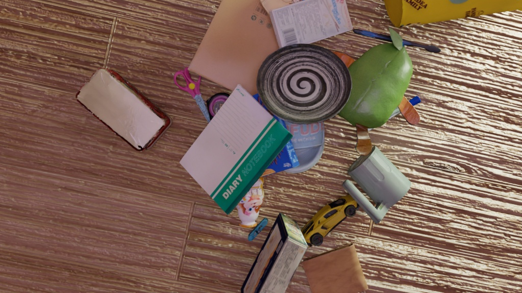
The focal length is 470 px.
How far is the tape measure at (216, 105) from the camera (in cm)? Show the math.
Edge pixels: (228, 93), (209, 118)
Real span ≈ 6.4 cm
Apparent span = sqrt((228 - 209)^2 + (118 - 93)^2) = 31 px
Depth = focal length * real span / apparent span = 470 * 6.4 / 31 = 97.0 cm
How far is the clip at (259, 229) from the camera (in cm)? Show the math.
Edge pixels: (267, 218), (248, 240)
Real span ≈ 5.9 cm
Apparent span = sqrt((267 - 248)^2 + (240 - 218)^2) = 29 px
Depth = focal length * real span / apparent span = 470 * 5.9 / 29 = 95.6 cm
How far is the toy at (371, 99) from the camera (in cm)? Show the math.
Edge pixels: (333, 51), (372, 145)
Real span ≈ 20.3 cm
Apparent span = sqrt((372 - 333)^2 + (145 - 51)^2) = 102 px
Depth = focal length * real span / apparent span = 470 * 20.3 / 102 = 93.5 cm
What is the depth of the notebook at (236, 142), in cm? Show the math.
Edge pixels: (266, 110), (203, 189)
Real span ≈ 19.6 cm
Apparent span = sqrt((266 - 203)^2 + (189 - 110)^2) = 101 px
Depth = focal length * real span / apparent span = 470 * 19.6 / 101 = 91.2 cm
